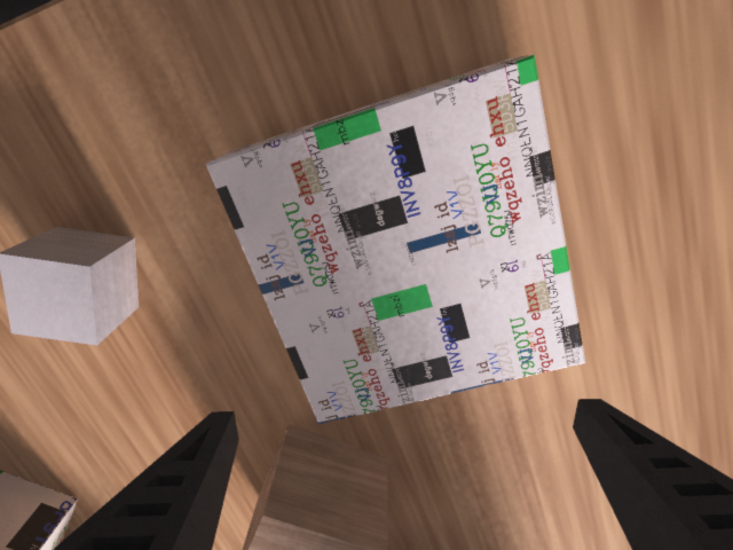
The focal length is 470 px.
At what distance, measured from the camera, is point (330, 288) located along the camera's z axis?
15.2cm

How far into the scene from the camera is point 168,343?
0.196m

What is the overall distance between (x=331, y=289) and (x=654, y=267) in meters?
0.121

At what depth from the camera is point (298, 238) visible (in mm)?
146

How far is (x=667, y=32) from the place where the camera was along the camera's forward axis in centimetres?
14.6

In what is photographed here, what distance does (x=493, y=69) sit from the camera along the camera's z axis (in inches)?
4.95

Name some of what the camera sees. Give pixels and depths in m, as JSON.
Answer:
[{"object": "block", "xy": [70, 284], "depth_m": 0.154}, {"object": "box", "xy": [411, 243], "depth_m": 0.145}]

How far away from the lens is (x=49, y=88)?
0.159m

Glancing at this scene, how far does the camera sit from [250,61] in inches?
6.05

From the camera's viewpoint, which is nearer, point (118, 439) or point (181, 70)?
point (181, 70)

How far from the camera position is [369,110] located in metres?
0.131

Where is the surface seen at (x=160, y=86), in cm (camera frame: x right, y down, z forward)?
(-6.9, -6.3, 15.8)

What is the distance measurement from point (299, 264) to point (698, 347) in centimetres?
16.1

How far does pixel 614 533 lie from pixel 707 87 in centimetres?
20.0

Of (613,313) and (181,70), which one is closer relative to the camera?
(181,70)

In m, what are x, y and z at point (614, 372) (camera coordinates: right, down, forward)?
(0.102, 0.040, 0.194)

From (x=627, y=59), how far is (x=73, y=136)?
186 millimetres

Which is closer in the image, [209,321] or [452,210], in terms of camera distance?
[452,210]
